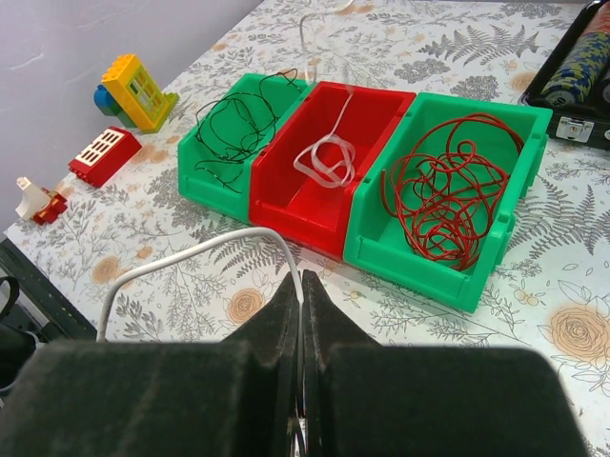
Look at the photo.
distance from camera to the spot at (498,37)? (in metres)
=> 0.52 metres
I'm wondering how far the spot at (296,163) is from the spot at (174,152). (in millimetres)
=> 253 millimetres
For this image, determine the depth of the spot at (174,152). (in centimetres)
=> 58 centimetres
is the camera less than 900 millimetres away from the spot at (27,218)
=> yep
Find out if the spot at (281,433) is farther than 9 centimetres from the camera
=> nope
